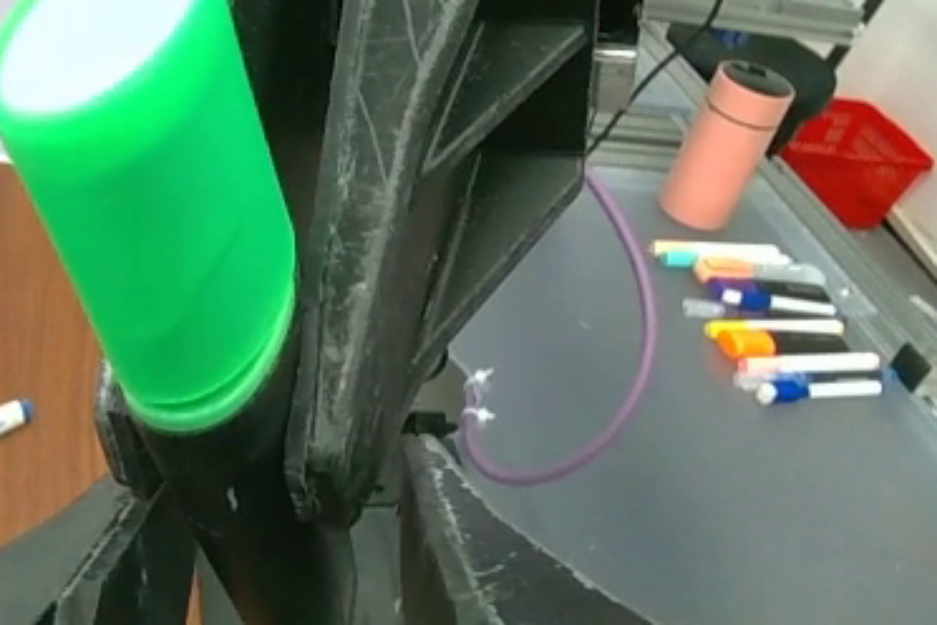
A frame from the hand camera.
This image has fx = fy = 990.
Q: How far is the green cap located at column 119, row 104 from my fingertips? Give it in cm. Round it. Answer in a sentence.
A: The distance from the fingertips to the green cap located at column 119, row 104 is 9 cm.
